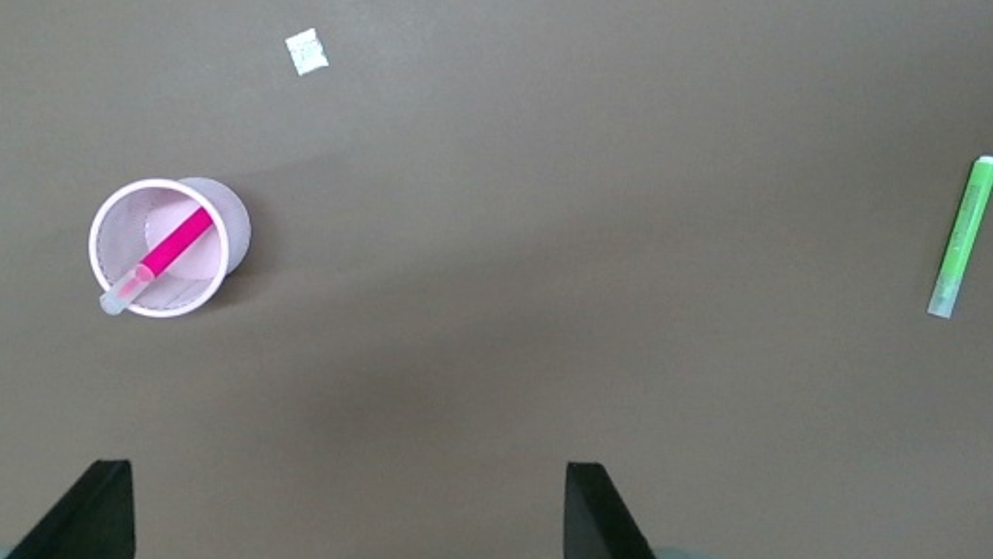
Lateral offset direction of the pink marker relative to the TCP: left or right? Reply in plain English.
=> I'm going with left.
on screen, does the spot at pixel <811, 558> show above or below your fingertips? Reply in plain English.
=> The spot at pixel <811, 558> appears below the fingertips in the picture.
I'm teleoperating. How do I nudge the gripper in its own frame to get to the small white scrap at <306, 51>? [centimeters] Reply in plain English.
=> Move the gripper 5.9cm to the left, 14.1cm up and 39.8cm forward.
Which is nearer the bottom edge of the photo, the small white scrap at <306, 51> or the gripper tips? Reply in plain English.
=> The gripper tips are nearer the bottom of the photo than the small white scrap at <306, 51>.
